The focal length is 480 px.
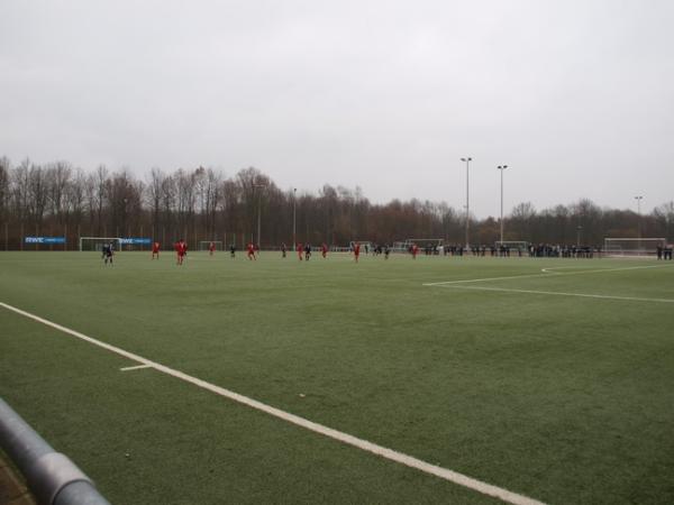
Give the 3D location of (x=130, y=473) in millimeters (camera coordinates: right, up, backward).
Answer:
(-1511, -1618, -3492)

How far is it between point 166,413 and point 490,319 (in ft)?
25.2

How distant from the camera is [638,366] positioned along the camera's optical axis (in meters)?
6.47

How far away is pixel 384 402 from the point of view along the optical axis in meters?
5.02

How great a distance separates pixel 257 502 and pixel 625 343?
7152 millimetres

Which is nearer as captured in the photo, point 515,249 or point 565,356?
point 565,356

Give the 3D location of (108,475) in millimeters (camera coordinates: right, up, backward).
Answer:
(-1654, -1614, -3447)

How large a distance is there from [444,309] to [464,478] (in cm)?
889

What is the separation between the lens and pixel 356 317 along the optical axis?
10.8 meters

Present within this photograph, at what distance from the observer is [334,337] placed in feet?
27.8

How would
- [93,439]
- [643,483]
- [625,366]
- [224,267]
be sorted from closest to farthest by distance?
1. [643,483]
2. [93,439]
3. [625,366]
4. [224,267]

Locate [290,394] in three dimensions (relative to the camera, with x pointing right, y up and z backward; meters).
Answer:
(-0.51, -1.57, -5.25)

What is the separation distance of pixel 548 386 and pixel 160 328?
702cm

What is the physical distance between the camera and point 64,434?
4.15 meters

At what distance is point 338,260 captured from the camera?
45.6 metres

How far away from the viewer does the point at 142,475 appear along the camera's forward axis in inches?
136

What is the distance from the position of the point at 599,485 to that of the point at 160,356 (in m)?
5.77

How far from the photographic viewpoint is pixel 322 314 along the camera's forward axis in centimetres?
1114

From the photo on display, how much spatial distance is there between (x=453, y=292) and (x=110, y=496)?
14050mm

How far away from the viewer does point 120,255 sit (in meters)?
57.5

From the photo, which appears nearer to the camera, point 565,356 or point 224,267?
point 565,356

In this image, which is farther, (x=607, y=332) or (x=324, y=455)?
(x=607, y=332)

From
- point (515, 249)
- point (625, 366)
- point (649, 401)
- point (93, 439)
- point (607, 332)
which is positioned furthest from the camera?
point (515, 249)
